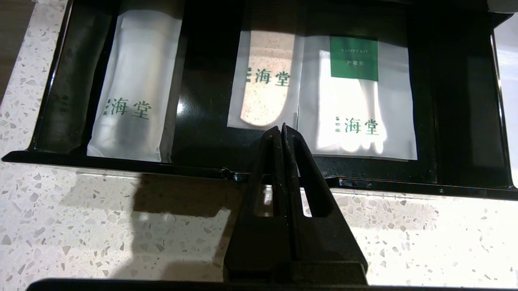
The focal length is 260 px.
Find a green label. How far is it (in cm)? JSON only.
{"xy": [353, 49], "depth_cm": 15.4}
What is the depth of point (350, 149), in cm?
14.3
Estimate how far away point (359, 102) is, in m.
0.148
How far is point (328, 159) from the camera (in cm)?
14.6
